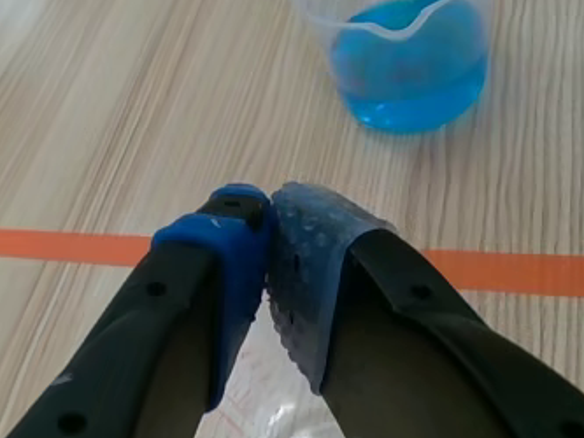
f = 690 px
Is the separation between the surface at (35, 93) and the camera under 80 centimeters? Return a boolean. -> True
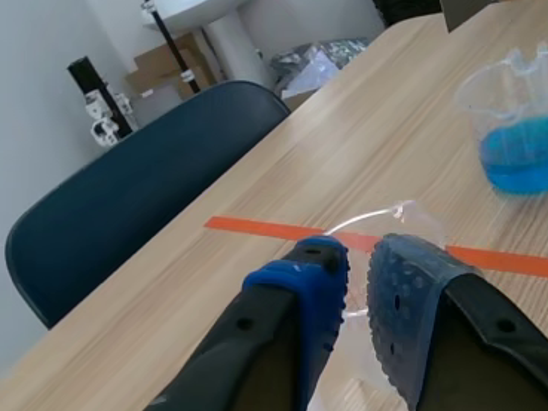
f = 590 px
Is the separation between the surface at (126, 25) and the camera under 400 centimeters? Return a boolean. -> True
